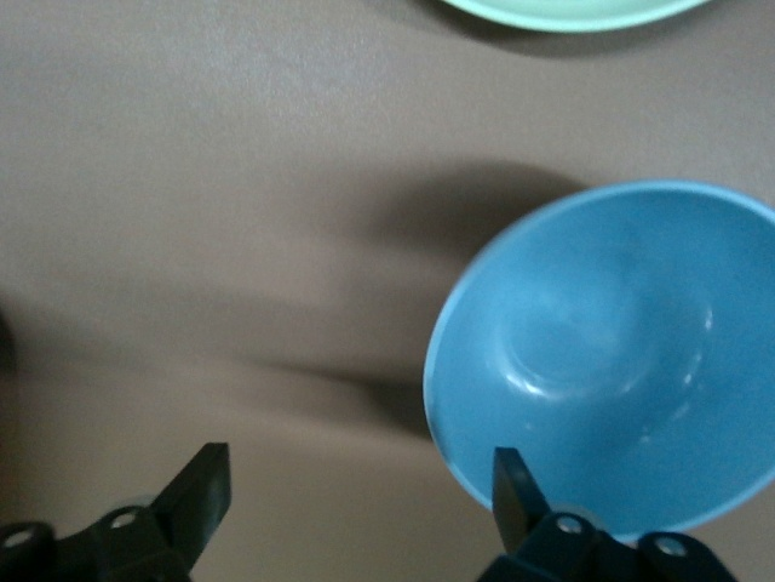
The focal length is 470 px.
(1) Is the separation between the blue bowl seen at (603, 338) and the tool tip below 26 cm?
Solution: yep
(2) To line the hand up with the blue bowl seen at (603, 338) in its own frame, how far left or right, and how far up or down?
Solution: right 10.0 cm and up 4.1 cm
